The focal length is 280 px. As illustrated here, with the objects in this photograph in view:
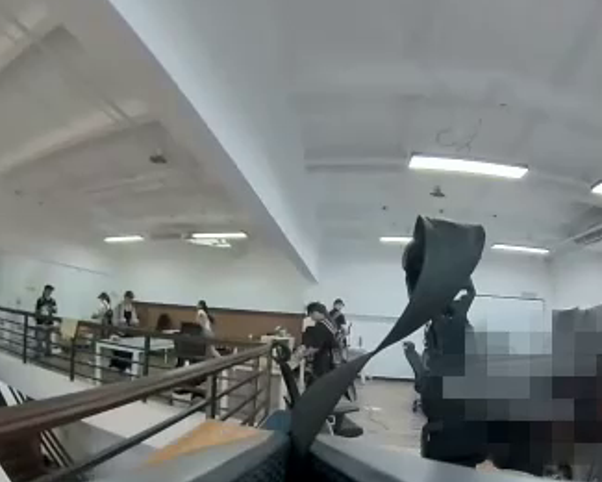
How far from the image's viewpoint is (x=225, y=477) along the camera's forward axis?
0.186ft

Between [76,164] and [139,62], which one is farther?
[76,164]

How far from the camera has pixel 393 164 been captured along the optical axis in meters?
3.501

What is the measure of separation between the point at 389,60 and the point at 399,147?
1213 millimetres

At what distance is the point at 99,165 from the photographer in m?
3.386

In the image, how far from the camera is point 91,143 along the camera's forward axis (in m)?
2.973

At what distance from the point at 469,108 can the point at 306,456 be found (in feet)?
10.761

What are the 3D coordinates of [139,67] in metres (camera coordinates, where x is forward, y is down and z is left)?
(0.854, -0.631, 0.548)

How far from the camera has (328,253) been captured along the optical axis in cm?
543.6

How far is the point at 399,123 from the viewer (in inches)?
115.48

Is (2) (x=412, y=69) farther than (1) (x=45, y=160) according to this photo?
No

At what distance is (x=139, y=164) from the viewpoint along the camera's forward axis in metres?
3.443

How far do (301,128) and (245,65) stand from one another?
153.3 cm

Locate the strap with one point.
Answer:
(399, 325)

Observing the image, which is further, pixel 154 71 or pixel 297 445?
pixel 154 71

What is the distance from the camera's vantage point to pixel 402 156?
3.449m

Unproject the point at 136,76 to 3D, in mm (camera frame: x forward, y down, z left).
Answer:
(890, -621, 582)

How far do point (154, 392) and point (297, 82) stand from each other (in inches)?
106.93
